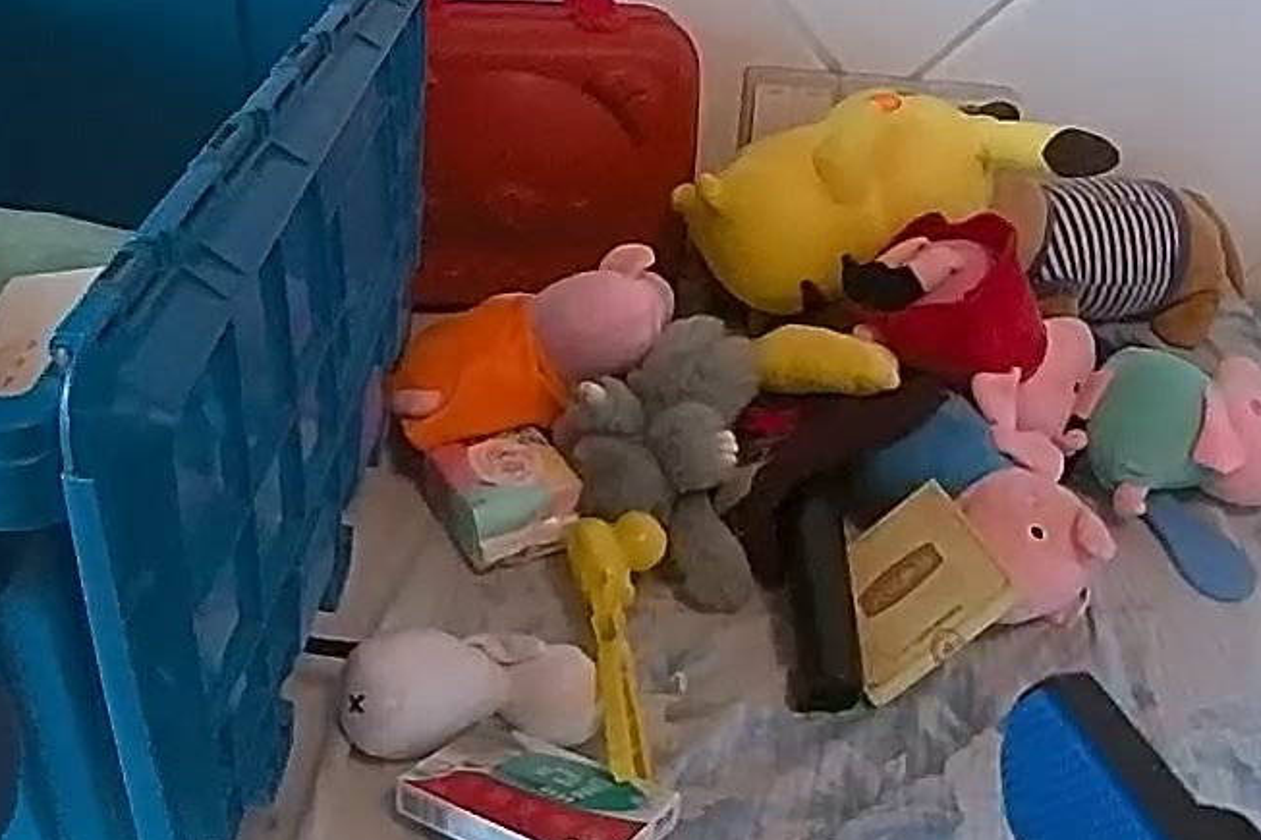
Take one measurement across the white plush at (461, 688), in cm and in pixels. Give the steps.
True size: about 11.7 cm
Opposite edges: (344, 699), (594, 677)
Size in the image = sqrt((594 - 344)^2 + (699 - 677)^2) = 251 px
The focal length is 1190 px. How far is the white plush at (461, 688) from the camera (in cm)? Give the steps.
Depth = focal length * true size / size in the image = 1190 * 11.7 / 251 = 55.5 cm
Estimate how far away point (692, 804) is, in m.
0.524
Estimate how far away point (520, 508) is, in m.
0.669
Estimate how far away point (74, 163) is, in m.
0.831
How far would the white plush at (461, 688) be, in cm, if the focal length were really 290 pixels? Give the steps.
Depth = focal length * true size / size in the image = 290 * 11.7 / 251 = 13.5 cm
